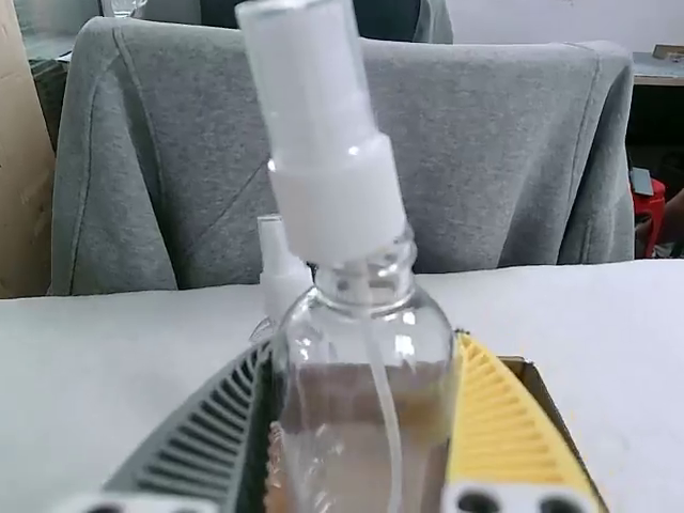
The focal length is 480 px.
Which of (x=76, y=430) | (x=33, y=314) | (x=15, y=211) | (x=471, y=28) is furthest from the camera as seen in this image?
(x=471, y=28)

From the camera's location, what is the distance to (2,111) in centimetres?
101.5

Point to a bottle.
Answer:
(363, 354)

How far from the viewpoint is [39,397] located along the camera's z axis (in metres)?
0.33

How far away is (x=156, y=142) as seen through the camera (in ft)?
1.40

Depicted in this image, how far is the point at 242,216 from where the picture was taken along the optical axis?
45.8cm

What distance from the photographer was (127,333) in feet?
1.30

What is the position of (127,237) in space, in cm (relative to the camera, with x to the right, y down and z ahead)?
(-19.8, -2.1, 44.6)

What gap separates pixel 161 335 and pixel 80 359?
6.0 cm

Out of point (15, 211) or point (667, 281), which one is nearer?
point (667, 281)

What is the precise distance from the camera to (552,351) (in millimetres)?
396

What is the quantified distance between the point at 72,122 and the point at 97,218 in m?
0.09

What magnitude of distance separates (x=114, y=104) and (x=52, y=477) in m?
0.29

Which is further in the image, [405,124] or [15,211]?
[15,211]

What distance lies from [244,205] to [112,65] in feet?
0.51

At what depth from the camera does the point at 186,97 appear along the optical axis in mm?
412

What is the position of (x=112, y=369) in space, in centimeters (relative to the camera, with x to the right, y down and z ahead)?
(-17.1, 8.0, 36.0)

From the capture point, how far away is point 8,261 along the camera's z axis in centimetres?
102.9
